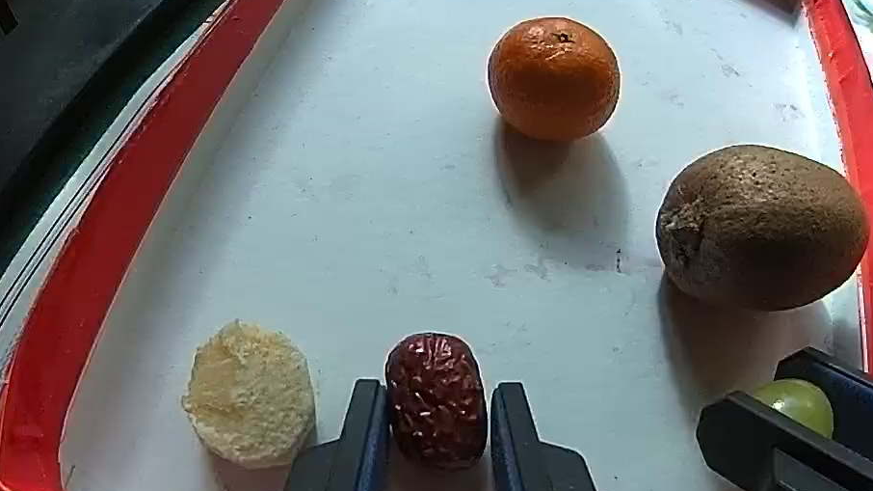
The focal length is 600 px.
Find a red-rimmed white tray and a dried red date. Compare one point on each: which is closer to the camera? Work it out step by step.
Red-rimmed white tray: at (325, 178), depth ≈ 15.4 cm
Dried red date: at (432, 369), depth ≈ 11.5 cm
Comparison: 11.5 < 15.4
Closer: dried red date
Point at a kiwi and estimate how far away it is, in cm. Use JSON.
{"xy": [758, 226], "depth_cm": 11.4}
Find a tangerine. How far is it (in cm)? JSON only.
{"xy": [554, 82], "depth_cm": 14.4}
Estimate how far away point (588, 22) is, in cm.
19.5
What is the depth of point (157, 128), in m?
0.131
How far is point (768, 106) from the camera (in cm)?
18.8
